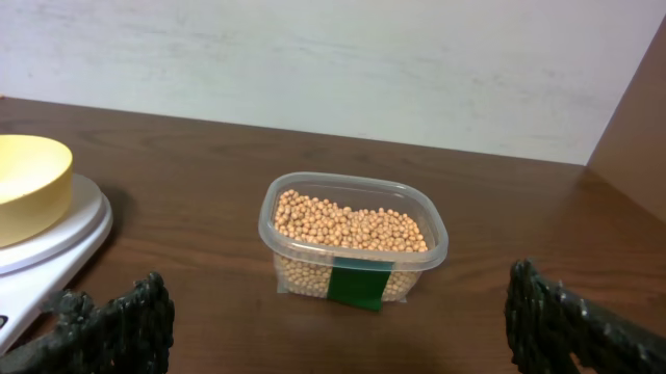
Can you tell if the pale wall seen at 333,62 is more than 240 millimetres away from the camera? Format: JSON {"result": true}
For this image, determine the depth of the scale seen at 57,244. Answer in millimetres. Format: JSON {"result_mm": 267}
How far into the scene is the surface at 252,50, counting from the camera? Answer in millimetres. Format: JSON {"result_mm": 547}
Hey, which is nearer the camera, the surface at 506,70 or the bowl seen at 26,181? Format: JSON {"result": "bowl seen at 26,181"}
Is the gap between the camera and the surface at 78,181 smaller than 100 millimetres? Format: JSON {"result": false}
